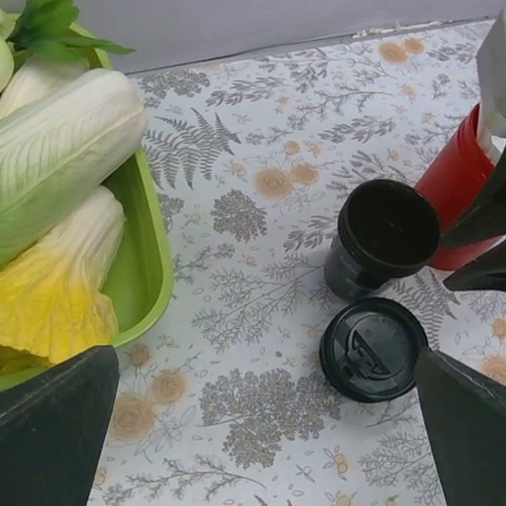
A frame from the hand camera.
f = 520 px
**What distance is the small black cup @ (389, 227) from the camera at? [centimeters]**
Approx. 45.4 cm.

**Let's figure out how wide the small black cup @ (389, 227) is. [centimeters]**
Approx. 8.2 cm.

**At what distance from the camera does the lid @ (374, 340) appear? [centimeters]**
Approx. 47.3 cm.

